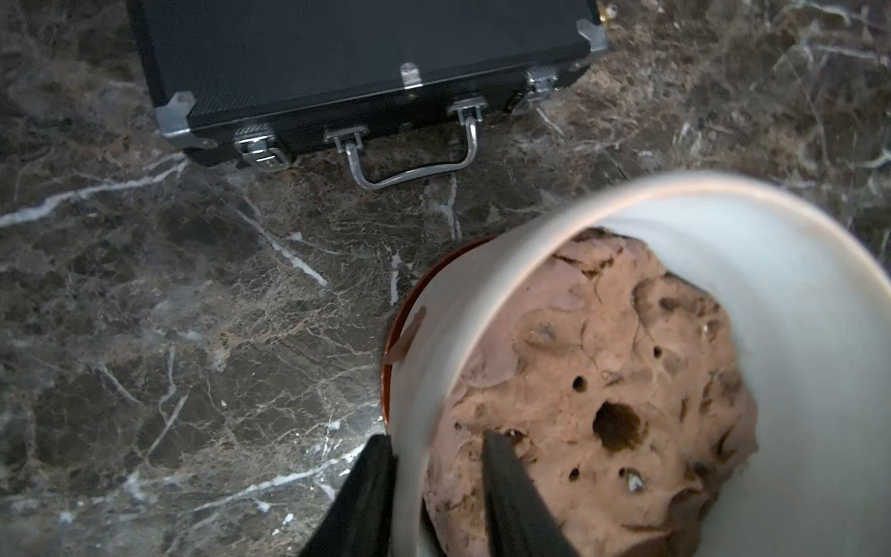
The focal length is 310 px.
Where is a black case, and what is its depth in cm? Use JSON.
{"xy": [289, 74], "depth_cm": 19.1}
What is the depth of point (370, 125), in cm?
23.4
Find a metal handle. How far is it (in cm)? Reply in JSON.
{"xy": [468, 109], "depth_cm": 24.4}
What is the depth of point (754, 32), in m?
0.325
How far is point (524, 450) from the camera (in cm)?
14.0
